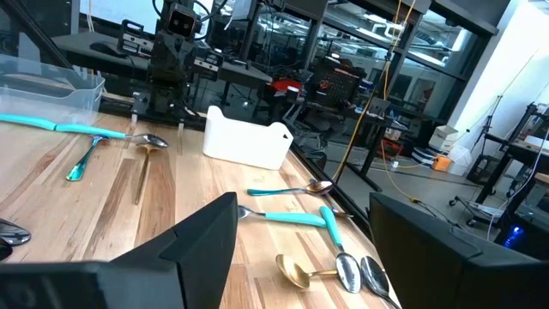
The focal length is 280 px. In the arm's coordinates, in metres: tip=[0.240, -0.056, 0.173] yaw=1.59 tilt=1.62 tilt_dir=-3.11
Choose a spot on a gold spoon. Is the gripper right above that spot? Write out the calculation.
Gold spoon: pixel (296, 275)
Going straight down, the gripper lands: below the image
Gap right in the image ≈ 0.064 m
Gap up in the image ≈ 0.172 m
Image right, in the arm's axes = (cos(yaw), sin(yaw)) = (cos(1.59), sin(1.59)) = (-0.019, 1.000)
Image up, in the arm's axes = (-sin(yaw), cos(yaw)) = (-1.000, -0.019)
Move = gap right × image right + gap up × image up = 0.064 × (-0.019, 1.000) + 0.172 × (-1.000, -0.019) = (-0.173, 0.061) m
New position = tip + move = (0.240, -0.056) + (-0.173, 0.061) = (0.067, 0.005) m
Length of the move = √((-0.173)² + 0.061²) = 0.183 m
Lined up (within 0.02 m)? 0.183 ≥ 0.02, so no
